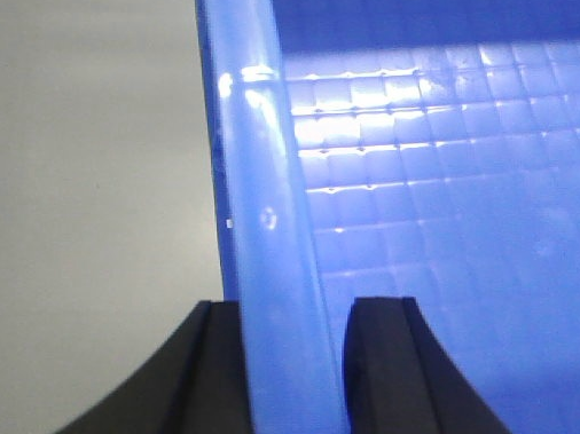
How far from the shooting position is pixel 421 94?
0.980 ft

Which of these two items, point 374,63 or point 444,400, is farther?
point 374,63

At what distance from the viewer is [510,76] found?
30.7 centimetres

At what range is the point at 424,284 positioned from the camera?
26.2 centimetres

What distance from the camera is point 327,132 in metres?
0.286

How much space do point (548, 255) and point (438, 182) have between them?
6.3 cm

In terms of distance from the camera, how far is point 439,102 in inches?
11.75

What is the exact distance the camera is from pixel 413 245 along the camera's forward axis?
0.884ft

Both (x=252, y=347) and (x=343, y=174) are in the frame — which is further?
(x=343, y=174)

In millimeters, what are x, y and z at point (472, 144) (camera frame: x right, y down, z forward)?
(96, -38, 293)

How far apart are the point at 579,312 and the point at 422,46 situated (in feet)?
0.519

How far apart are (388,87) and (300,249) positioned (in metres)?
0.227

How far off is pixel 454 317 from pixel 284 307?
173mm

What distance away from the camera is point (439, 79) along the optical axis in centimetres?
30.3

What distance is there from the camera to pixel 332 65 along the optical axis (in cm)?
29.8

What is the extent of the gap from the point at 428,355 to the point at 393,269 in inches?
6.93

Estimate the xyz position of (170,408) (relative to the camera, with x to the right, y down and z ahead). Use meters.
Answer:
(-0.015, 0.024, 0.075)

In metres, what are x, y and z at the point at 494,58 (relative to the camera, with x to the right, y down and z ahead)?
(0.115, -0.089, 0.310)

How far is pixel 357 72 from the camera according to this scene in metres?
0.299

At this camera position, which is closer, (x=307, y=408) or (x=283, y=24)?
(x=307, y=408)
